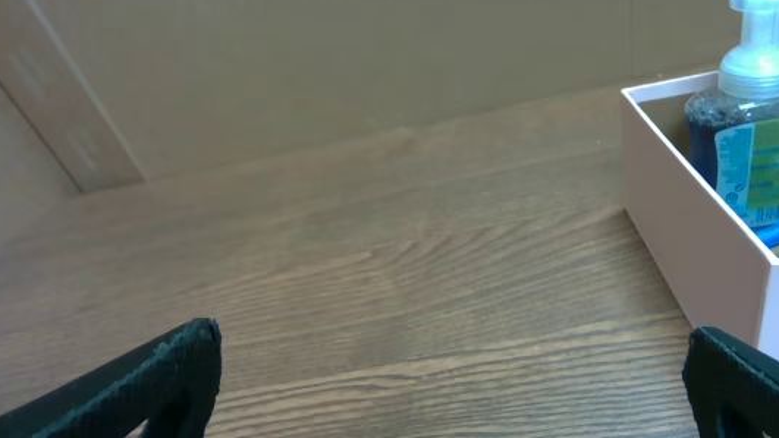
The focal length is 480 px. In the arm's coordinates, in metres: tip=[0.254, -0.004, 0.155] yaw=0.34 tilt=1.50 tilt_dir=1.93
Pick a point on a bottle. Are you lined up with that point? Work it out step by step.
Bottle: pixel (756, 116)
Spot straight below the gripper: below the picture
Gap right in the picture ≈ 0.165 m
Gap up in the picture ≈ 0.192 m
Picture right, in the arm's axes = (cos(yaw), sin(yaw)) = (cos(0.34), sin(0.34)) = (0.943, 0.333)
Picture up, in the arm's axes = (-sin(yaw), cos(yaw)) = (-0.333, 0.943)
Move = gap right · picture right + gap up · picture up = 0.165 · (0.943, 0.333) + 0.192 · (-0.333, 0.943) = (0.092, 0.236) m
Target = tip + move = (0.254, -0.004) + (0.092, 0.236) = (0.346, 0.232) m
Distance to move = √(0.092² + 0.236²) = 0.253 m
Lined up (within 0.02 m)? 0.253 ≥ 0.02, so no
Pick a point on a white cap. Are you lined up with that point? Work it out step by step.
White cap: pixel (763, 65)
Spot straight below the gripper: below the picture
Gap right in the picture ≈ 0.170 m
Gap up in the picture ≈ 0.200 m
Picture right, in the arm's axes = (cos(yaw), sin(yaw)) = (cos(0.34), sin(0.34)) = (0.943, 0.333)
Picture up, in the arm's axes = (-sin(yaw), cos(yaw)) = (-0.333, 0.943)
Move = gap right · picture right + gap up · picture up = 0.170 · (0.943, 0.333) + 0.200 · (-0.333, 0.943) = (0.094, 0.245) m
Target = tip + move = (0.254, -0.004) + (0.094, 0.245) = (0.348, 0.241) m
Distance to move = √(0.094² + 0.245²) = 0.262 m
Lined up (within 0.02 m)? 0.262 ≥ 0.02, so no
